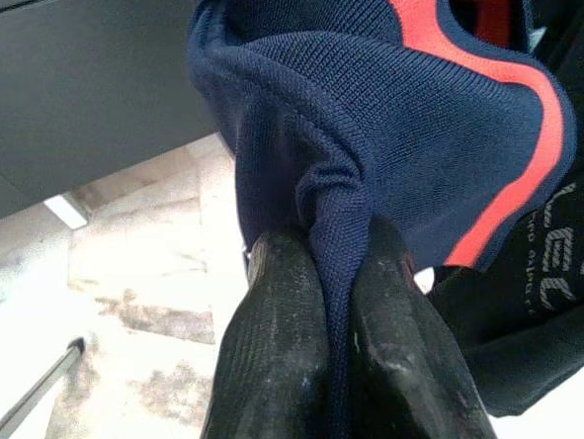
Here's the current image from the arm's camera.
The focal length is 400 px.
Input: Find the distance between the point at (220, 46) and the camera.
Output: 9.5 cm
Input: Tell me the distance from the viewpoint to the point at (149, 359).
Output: 78.2 cm
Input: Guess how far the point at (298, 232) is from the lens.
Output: 8.0 cm
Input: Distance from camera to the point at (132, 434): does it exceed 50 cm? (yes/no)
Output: Yes
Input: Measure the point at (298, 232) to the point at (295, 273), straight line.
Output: 1.5 cm
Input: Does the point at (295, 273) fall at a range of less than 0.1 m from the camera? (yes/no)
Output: Yes
